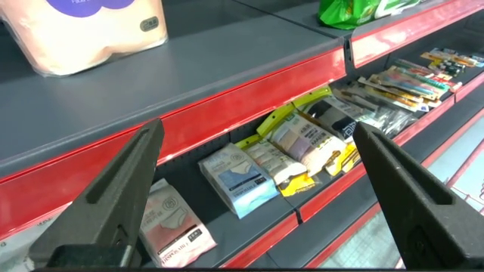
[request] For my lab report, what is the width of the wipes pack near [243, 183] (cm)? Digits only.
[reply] 12.9
